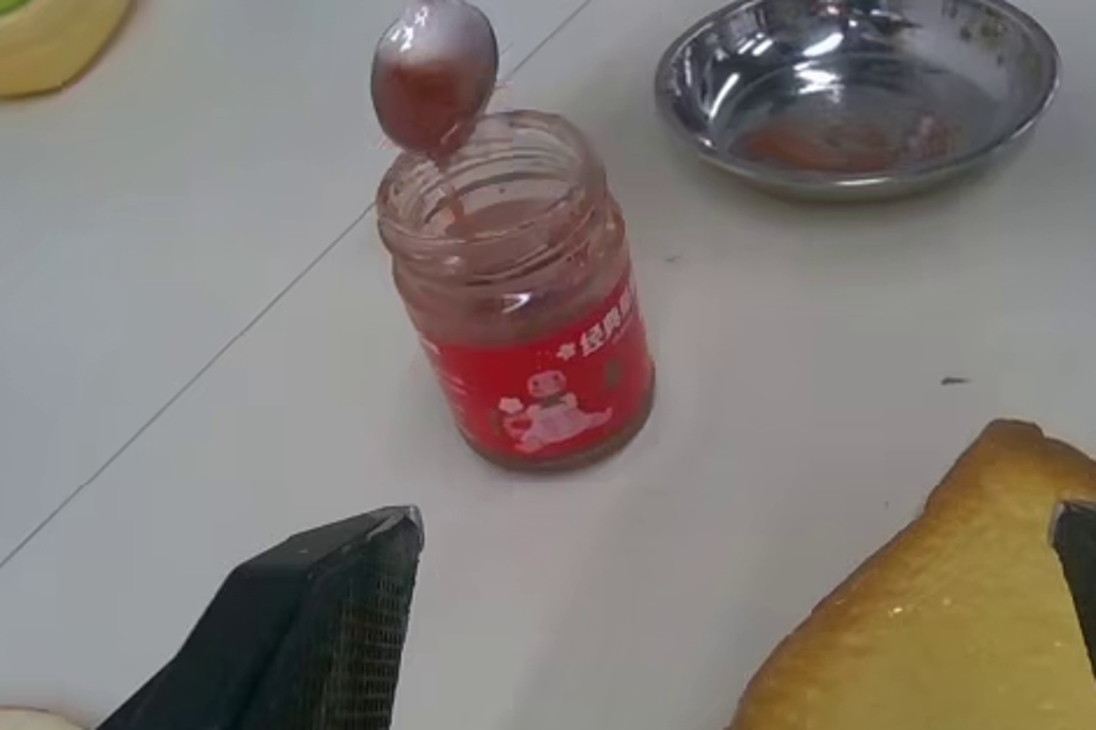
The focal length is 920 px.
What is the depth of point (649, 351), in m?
0.254
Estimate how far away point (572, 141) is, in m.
0.212
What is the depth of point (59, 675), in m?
0.231
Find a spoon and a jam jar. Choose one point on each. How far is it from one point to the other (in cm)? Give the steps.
Spoon: at (437, 52), depth ≈ 18.6 cm
Jam jar: at (535, 274), depth ≈ 20.3 cm
Gap in the image plane ≈ 4.6 cm
Depth gap = 20.3 − 18.6 = 1.7 cm
Straight-line distance = √(gap in the image plane² + depth gap²) = √(4.6² + 1.7²) = 4.9 cm
